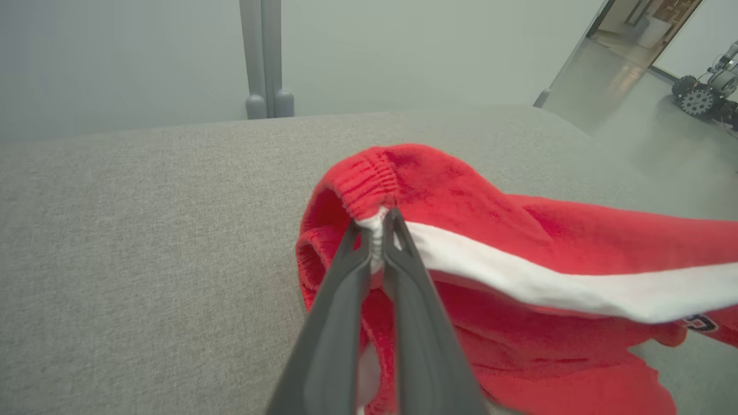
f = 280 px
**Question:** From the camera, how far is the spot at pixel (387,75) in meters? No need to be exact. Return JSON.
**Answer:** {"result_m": 0.71}

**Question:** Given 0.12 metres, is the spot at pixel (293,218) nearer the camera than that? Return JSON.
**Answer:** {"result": false}

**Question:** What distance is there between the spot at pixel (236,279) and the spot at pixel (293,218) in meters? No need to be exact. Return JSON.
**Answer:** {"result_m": 0.06}

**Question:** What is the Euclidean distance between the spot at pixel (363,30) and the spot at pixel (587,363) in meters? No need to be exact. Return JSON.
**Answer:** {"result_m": 0.66}

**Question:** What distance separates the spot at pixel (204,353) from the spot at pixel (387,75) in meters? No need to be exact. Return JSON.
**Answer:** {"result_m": 0.70}

